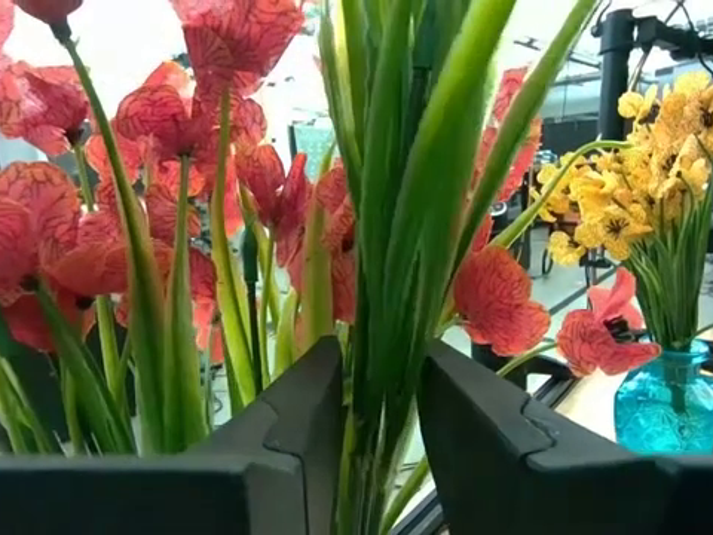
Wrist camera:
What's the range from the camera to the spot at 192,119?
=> The spot at 192,119 sits about 11 centimetres away.
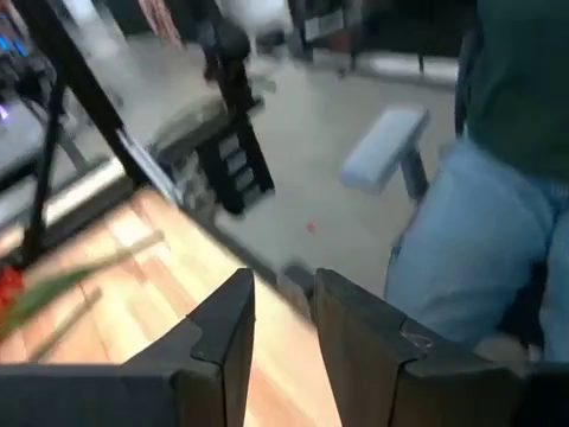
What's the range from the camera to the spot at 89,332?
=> The spot at 89,332 sits about 46 centimetres away.
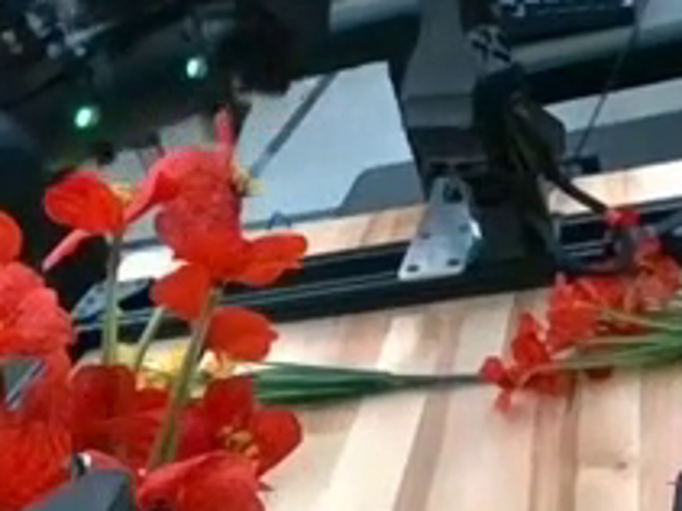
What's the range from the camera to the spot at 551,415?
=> The spot at 551,415 sits about 61 centimetres away.
